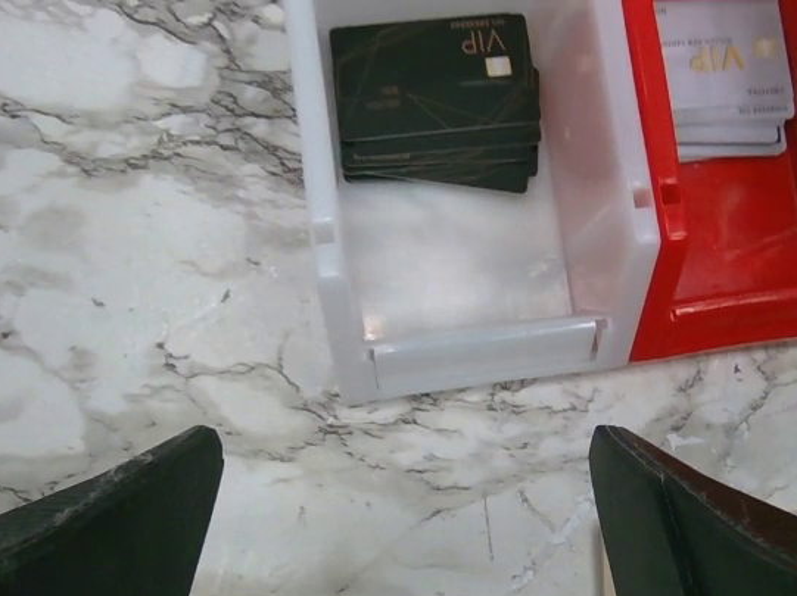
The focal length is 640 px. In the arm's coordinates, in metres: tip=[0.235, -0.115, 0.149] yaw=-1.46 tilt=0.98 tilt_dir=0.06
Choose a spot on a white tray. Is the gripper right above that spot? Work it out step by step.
White tray: at (479, 353)
Going straight down, the gripper lands at: (395, 435)
Error right in the picture: about 0.033 m
Error up in the picture: about 0.033 m
Picture right, in the arm's axes = (cos(yaw), sin(yaw)) = (cos(-1.46), sin(-1.46)) = (0.111, -0.994)
Picture up, in the arm's axes = (-sin(yaw), cos(yaw)) = (0.994, 0.111)
Move = error right * picture right + error up * picture up = 0.033 * (0.111, -0.994) + 0.033 * (0.994, 0.111) = (0.036, -0.029) m
Target = tip + move = (0.235, -0.115) + (0.036, -0.029) = (0.271, -0.144) m
Distance to move = sqrt(0.036^2 + (-0.029)^2) = 0.046 m
Lined up (within 0.02 m)? 0.046 >= 0.02, so no
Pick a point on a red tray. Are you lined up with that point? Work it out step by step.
Red tray: at (750, 303)
Going straight down, the gripper lands at: (395, 435)
Error right in the picture: about 0.144 m
Error up in the picture: about 0.053 m
Picture right, in the arm's axes = (cos(yaw), sin(yaw)) = (cos(-1.46), sin(-1.46)) = (0.111, -0.994)
Picture up, in the arm's axes = (-sin(yaw), cos(yaw)) = (0.994, 0.111)
Move = error right * picture right + error up * picture up = 0.144 * (0.111, -0.994) + 0.053 * (0.994, 0.111) = (0.069, -0.137) m
Target = tip + move = (0.235, -0.115) + (0.069, -0.137) = (0.304, -0.252) m
Distance to move = sqrt(0.069^2 + (-0.137)^2) = 0.153 m
Lined up (within 0.02 m)? 0.153 >= 0.02, so no
